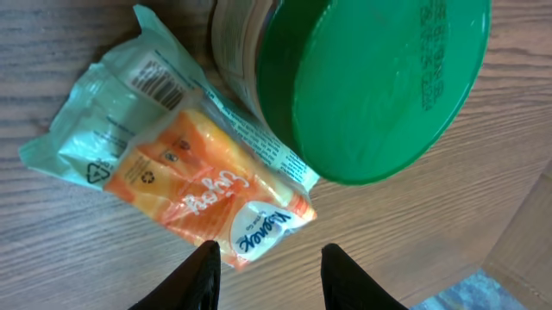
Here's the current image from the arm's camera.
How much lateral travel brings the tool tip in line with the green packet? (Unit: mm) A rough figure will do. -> left 56
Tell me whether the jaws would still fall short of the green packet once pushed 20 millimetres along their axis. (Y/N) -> Y
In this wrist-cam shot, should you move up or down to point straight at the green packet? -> up
